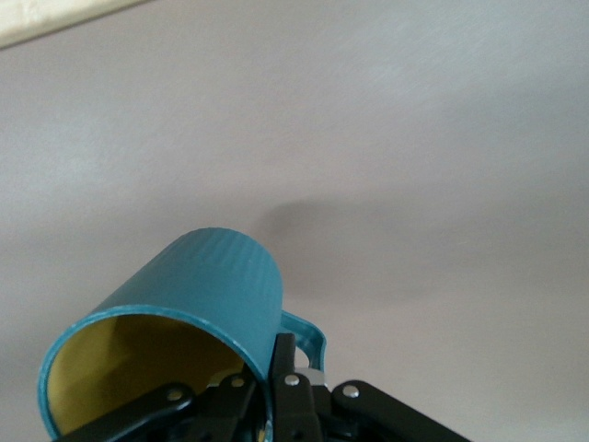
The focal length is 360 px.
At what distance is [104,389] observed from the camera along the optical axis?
0.154 m

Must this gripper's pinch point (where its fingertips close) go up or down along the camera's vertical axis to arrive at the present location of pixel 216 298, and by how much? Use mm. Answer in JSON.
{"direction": "up", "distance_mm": 33}

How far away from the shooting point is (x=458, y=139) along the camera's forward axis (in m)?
0.250

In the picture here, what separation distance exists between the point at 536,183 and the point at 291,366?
22.9 centimetres

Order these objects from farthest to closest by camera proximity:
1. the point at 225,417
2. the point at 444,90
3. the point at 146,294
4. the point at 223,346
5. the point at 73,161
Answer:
the point at 73,161
the point at 444,90
the point at 223,346
the point at 146,294
the point at 225,417

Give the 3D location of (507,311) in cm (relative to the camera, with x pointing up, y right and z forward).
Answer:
(-7.0, 16.6, 27.8)

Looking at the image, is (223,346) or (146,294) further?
(223,346)

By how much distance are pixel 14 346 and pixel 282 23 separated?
34.8 cm

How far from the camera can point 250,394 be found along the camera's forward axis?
112 mm

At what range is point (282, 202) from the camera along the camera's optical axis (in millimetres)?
268

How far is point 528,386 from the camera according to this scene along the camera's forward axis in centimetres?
29.2

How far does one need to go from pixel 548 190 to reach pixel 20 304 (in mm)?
428

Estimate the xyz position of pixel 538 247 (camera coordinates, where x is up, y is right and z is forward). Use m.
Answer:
(-0.019, 0.182, 0.265)

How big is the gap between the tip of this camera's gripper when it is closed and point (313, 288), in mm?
121

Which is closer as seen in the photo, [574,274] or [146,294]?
[146,294]

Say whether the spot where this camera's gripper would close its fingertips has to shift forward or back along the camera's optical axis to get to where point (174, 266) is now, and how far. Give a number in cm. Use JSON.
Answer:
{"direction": "back", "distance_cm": 2.6}

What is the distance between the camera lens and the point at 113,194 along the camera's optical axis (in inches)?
10.68

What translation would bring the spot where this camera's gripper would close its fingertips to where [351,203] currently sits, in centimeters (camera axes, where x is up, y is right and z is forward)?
(7.4, 5.1, 10.2)

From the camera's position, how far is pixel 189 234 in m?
0.172

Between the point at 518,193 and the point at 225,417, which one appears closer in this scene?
the point at 225,417

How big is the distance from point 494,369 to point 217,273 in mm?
267

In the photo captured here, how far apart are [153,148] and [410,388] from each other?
0.284 m

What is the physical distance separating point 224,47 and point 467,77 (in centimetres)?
16.8

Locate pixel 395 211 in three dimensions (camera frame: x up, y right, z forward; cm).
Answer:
(0.8, 7.3, 26.5)

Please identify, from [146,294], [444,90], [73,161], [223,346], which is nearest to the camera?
[146,294]

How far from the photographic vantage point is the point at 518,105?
0.797ft

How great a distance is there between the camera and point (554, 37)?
232 mm
